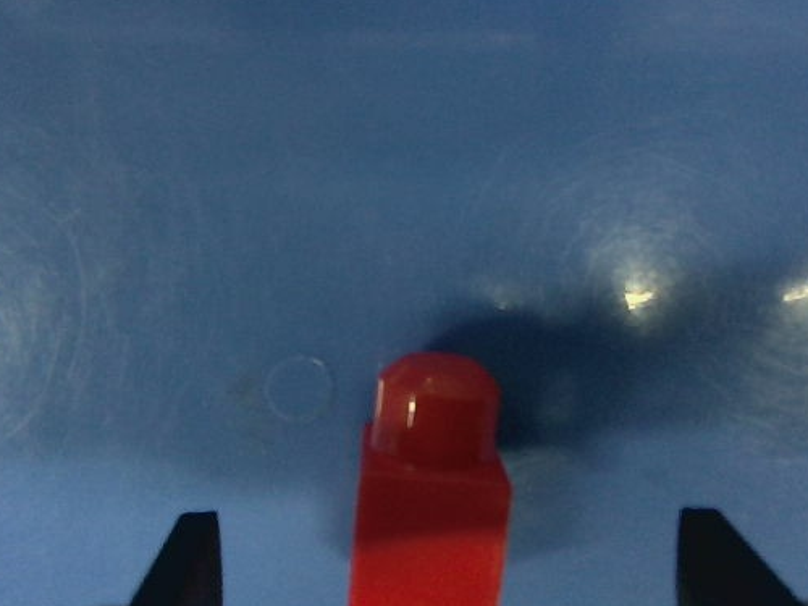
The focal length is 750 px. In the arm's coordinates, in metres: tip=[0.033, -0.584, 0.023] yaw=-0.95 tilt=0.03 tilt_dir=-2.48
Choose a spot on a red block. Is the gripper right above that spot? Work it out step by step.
Red block: pixel (432, 514)
Where the gripper would land: (453, 520)
Gap right in the image ~ -0.005 m
Gap up in the image ~ 0.005 m
Image right, in the arm's axes = (cos(yaw), sin(yaw)) = (cos(-0.95), sin(-0.95)) = (0.582, -0.813)
Image up, in the arm's axes = (-sin(yaw), cos(yaw)) = (0.813, 0.582)
Move = gap right * image right + gap up * image up = -0.005 * (0.582, -0.813) + 0.005 * (0.813, 0.582) = (0.001, 0.007) m
New position = tip + move = (0.033, -0.584) + (0.001, 0.007) = (0.034, -0.577) m
Length of the move = sqrt(0.001**2 + 0.007**2) = 0.007 m
Lined up (within 0.02 m)? 0.007 < 0.02, so yes
